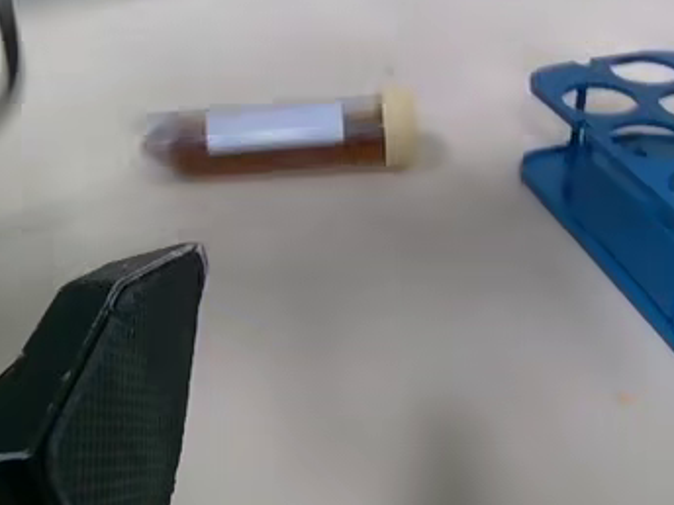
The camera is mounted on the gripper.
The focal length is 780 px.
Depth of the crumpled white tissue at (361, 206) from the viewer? No crumpled white tissue in view, so I can't say.
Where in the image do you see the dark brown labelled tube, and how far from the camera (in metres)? (285, 130), 0.314 m
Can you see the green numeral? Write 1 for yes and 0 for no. 0
